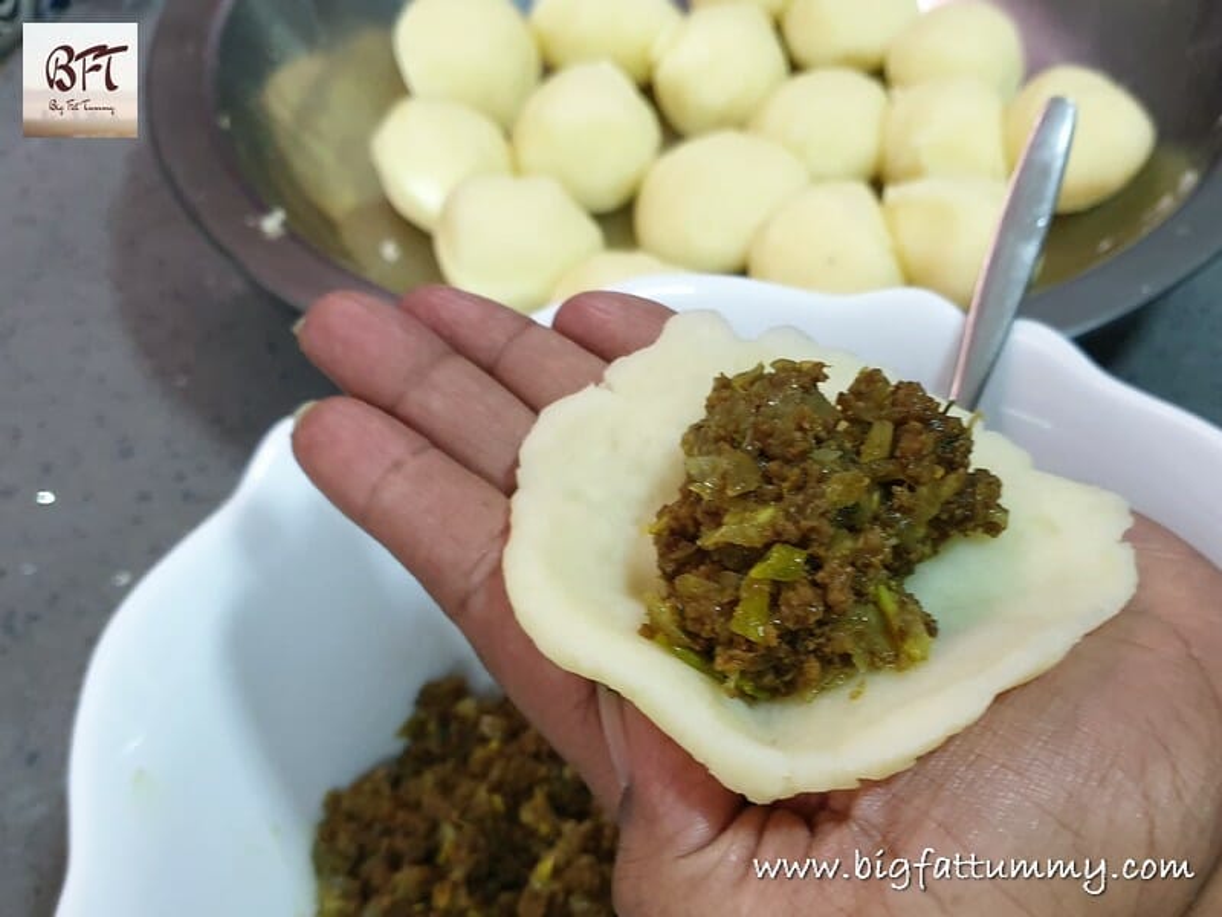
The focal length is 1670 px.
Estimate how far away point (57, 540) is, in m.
0.38
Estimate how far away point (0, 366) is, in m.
0.41
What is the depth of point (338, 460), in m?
0.27
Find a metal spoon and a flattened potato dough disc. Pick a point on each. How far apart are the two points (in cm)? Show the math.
Metal spoon: pixel (1013, 249), depth ≈ 30.4 cm
Flattened potato dough disc: pixel (830, 731), depth ≈ 23.2 cm
Offset across the image ≈ 8.7 cm
Depth offset = 30.4 − 23.2 = 7.2 cm
Total distance = √(offset across the image² + depth offset²) = √(8.7² + 7.2²) = 11.3 cm
